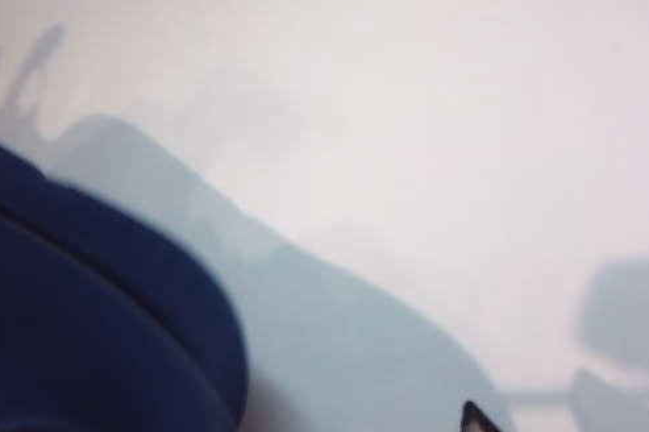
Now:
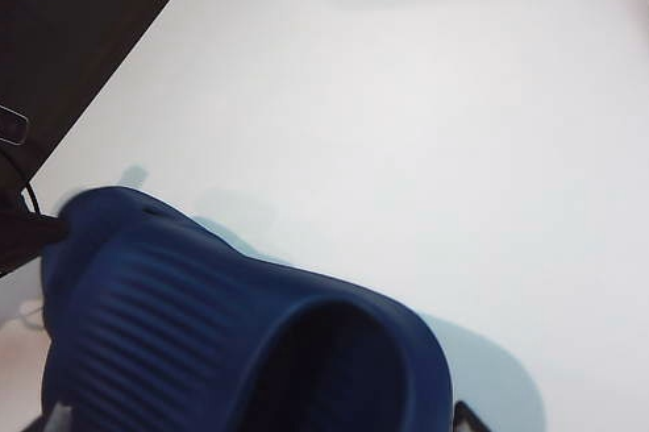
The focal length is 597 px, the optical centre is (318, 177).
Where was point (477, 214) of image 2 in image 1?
[514, 41]
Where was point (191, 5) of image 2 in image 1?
out of view
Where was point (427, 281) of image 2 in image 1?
[444, 138]
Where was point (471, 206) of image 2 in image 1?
[506, 31]
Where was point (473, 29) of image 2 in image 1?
out of view
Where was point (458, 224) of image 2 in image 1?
[488, 58]
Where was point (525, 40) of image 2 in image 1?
out of view
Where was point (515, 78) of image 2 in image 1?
out of view
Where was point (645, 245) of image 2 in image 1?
out of view
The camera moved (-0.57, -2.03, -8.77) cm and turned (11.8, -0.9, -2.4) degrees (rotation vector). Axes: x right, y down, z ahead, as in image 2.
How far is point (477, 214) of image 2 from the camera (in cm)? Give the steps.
Same point in image 1: (514, 41)
Lens distortion: small
With the camera's turn undone = (514, 41) rotated by (-11.8, 0.9, 2.4) degrees = (523, 174)
Disparity in x = 523 − 477 = 46 px
Pixels from centre = 523 − 318 = 205 px
Depth = (focal length × move right − pixels from centre × move ahead) ÷ disparity = (597 × (-0.57) − 205 × (-8.77)) ÷ 46 = (-340.29 − (-1797.85)) ÷ 46 = 1457.56 ÷ 46 = 31.7 cm
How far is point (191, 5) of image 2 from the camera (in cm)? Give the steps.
Same point in image 1: out of view, so can't triangulate
Depth by eye ≈ 78.8 cm
